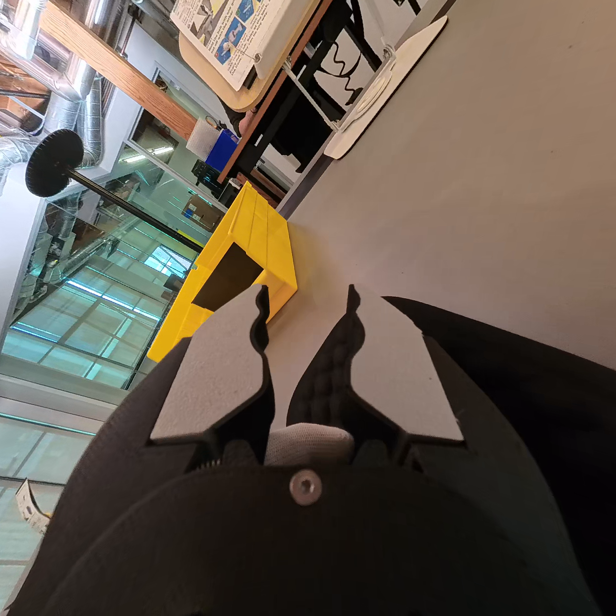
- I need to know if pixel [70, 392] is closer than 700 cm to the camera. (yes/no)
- yes
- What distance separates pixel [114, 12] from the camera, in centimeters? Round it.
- 204 cm
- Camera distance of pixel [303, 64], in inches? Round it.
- 56 in
